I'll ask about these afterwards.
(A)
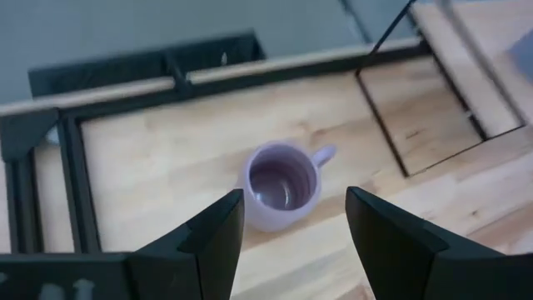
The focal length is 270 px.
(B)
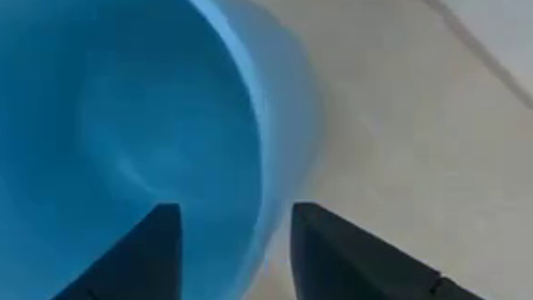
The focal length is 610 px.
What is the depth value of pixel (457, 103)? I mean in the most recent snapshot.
About 18.5 cm
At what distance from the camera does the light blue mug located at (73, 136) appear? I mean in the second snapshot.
About 18.5 cm
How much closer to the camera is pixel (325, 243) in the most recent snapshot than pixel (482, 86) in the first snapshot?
24.0 cm
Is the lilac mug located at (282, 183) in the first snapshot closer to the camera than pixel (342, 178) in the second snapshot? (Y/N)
N
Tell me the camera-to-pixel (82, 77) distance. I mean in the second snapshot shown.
About 18.5 cm
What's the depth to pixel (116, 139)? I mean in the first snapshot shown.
About 36.2 cm
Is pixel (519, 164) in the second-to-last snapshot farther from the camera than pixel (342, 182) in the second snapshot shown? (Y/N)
Y
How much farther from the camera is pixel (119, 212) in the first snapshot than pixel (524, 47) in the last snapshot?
15.3 cm
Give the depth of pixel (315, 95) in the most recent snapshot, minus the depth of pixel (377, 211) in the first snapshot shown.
11.1 cm
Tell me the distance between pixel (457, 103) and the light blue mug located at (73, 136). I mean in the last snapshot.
About 11.6 cm
